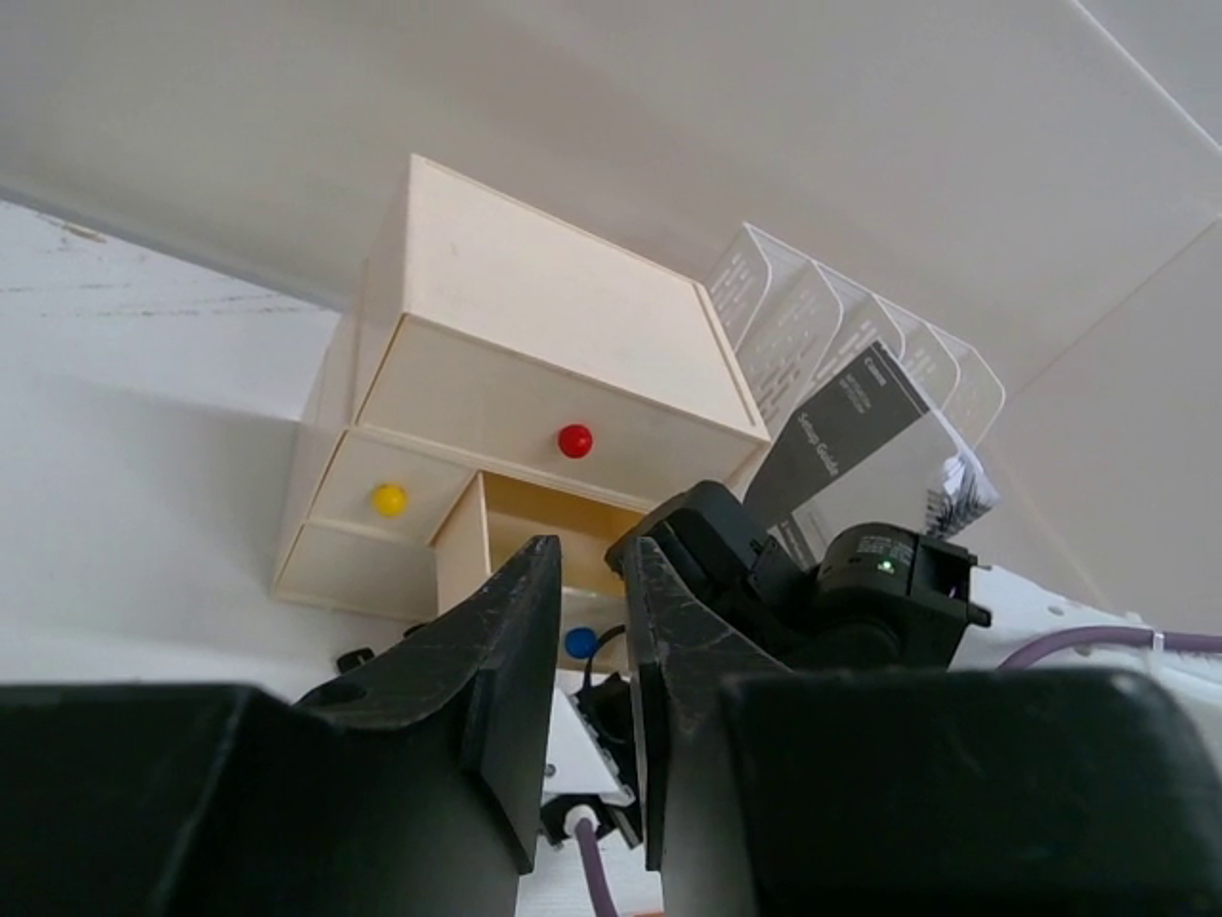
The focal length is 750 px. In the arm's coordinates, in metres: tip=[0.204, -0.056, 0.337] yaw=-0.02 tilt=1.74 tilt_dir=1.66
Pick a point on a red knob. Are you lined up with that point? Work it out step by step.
Red knob: at (575, 440)
Going straight down, the gripper lands: below the image
Gap right in the image: about 0.058 m
Gap up in the image: about 0.221 m
Image right, in the arm's axes = (cos(yaw), sin(yaw)) = (cos(-0.02), sin(-0.02)) = (1.000, -0.020)
Image up, in the arm's axes = (-sin(yaw), cos(yaw)) = (0.020, 1.000)
Move = gap right * image right + gap up * image up = 0.058 * (1.000, -0.020) + 0.221 * (0.020, 1.000) = (0.062, 0.220) m
Target = tip + move = (0.204, -0.056) + (0.062, 0.220) = (0.266, 0.164) m
Distance to move = sqrt(0.062^2 + 0.220^2) = 0.229 m
Lined up (within 0.02 m)? 0.229 >= 0.02, so no
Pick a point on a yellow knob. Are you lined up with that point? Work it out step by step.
Yellow knob: at (388, 497)
Going straight down, the gripper lands: below the image
Gap right in the image: about -0.017 m
Gap up in the image: about 0.208 m
Image right, in the arm's axes = (cos(yaw), sin(yaw)) = (cos(-0.02), sin(-0.02)) = (1.000, -0.020)
Image up, in the arm's axes = (-sin(yaw), cos(yaw)) = (0.020, 1.000)
Move = gap right * image right + gap up * image up = -0.017 * (1.000, -0.020) + 0.208 * (0.020, 1.000) = (-0.013, 0.208) m
Target = tip + move = (0.204, -0.056) + (-0.013, 0.208) = (0.191, 0.152) m
Distance to move = sqrt((-0.013)^2 + 0.208^2) = 0.208 m
Lined up (within 0.02 m)? 0.208 >= 0.02, so no
